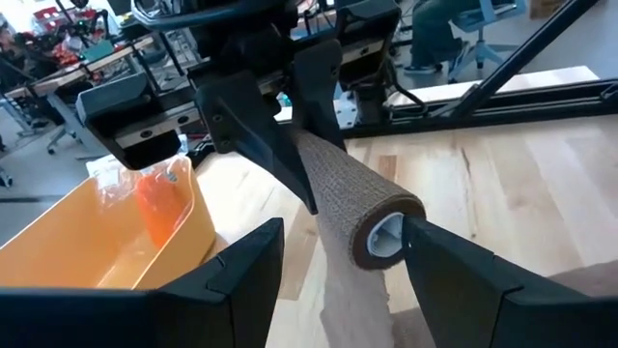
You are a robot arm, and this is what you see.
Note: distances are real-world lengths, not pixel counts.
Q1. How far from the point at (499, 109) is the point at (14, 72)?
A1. 385.0 cm.

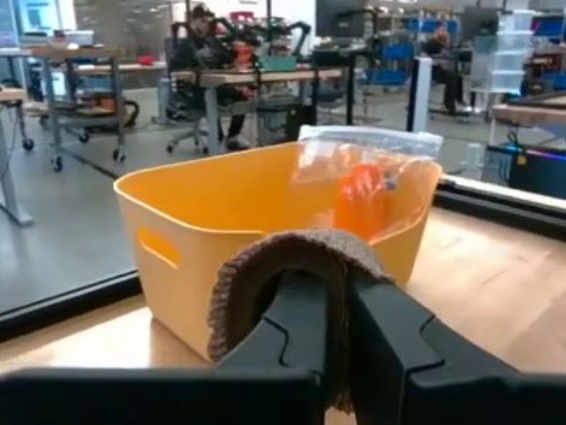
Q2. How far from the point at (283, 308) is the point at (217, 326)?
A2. 2.8 cm.

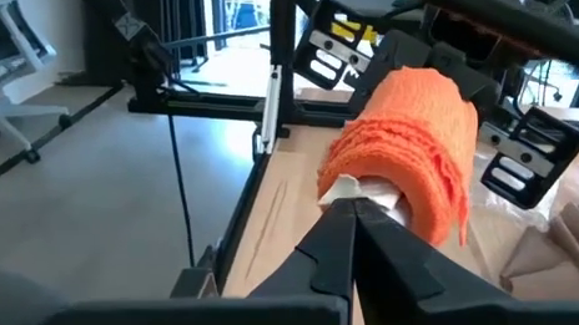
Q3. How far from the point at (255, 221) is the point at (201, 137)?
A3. 171.7 cm.

